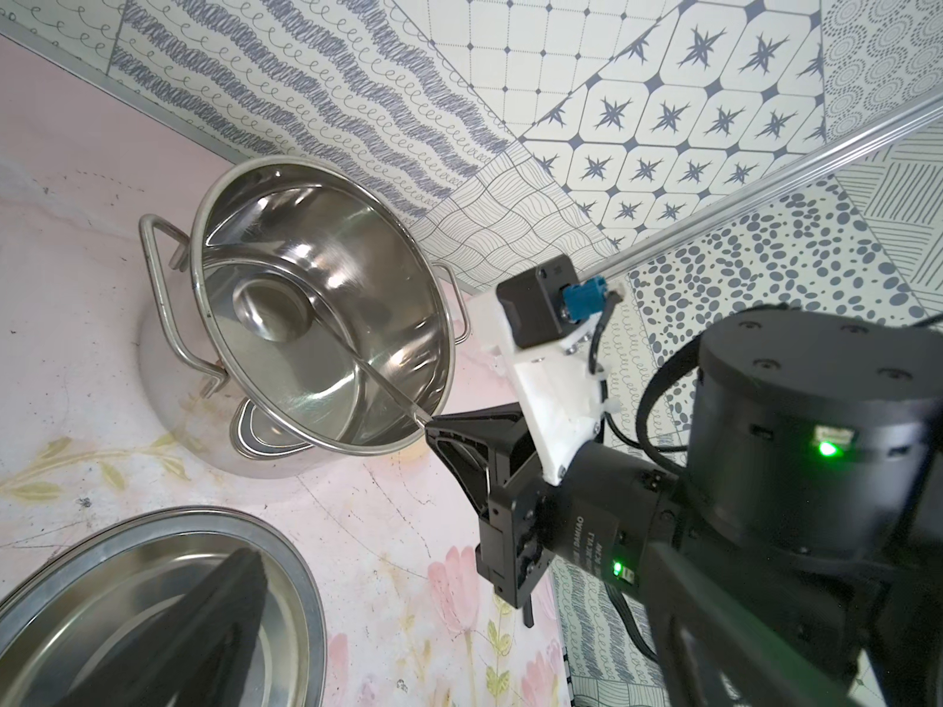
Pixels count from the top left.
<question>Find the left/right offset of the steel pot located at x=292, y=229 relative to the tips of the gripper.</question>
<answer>Left by 0.181 metres.</answer>
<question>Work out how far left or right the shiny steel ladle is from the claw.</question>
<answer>Left by 0.212 metres.</answer>
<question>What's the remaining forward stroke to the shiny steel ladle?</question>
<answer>0.384 metres.</answer>
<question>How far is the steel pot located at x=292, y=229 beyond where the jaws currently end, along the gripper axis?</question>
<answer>0.396 metres.</answer>
